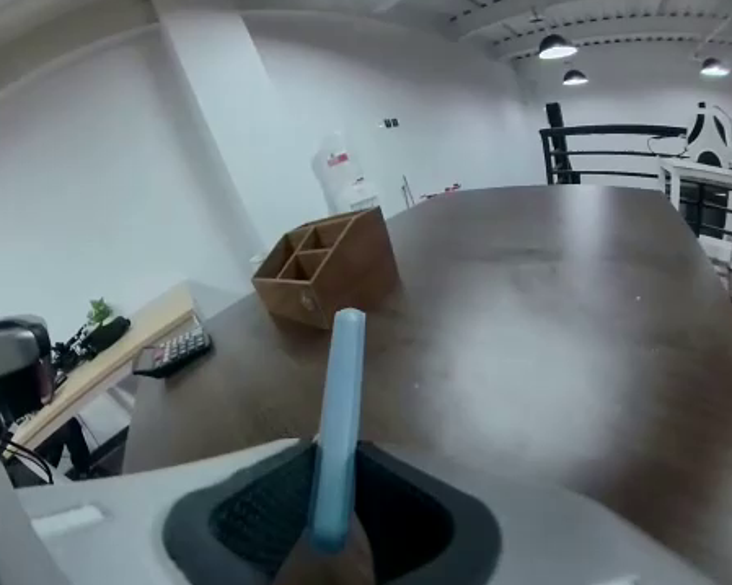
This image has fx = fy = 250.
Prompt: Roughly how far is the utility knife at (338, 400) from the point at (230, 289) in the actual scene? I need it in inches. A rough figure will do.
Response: 73 inches

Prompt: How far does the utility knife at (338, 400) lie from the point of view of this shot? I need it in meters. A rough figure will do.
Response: 0.09 meters

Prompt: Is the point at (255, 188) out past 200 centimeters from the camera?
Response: No

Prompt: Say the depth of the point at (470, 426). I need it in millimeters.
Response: 147 millimeters

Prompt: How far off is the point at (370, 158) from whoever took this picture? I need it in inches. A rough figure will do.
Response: 92 inches

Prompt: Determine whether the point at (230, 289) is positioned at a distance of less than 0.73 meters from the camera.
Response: No

